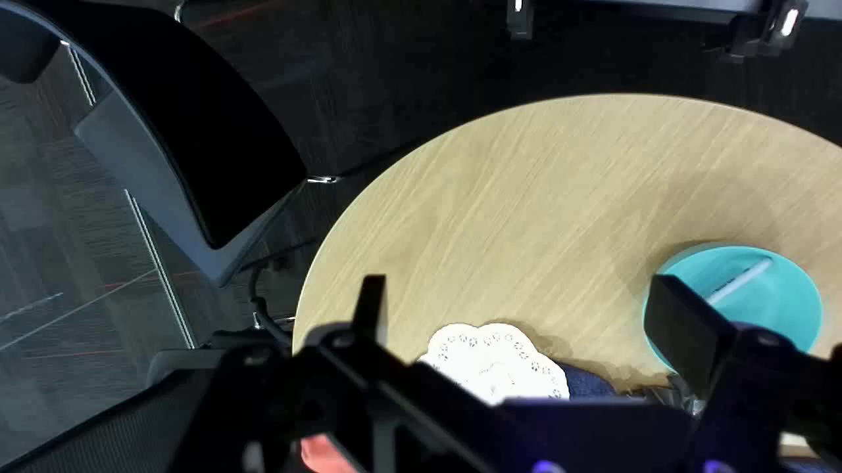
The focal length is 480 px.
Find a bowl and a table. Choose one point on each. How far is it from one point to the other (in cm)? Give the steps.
Bowl: at (792, 312), depth ≈ 52.5 cm
Table: at (526, 191), depth ≈ 58.7 cm
Gap in the image plane ≈ 30.8 cm
Depth gap = 58.7 - 52.5 = 6.2 cm
Straight-line distance = sqrt(gap in the image plane^2 + depth gap^2) = sqrt(30.8^2 + 6.2^2) = 31.4 cm
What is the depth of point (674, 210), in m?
0.552
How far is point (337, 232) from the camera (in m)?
0.666
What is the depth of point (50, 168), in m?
1.688
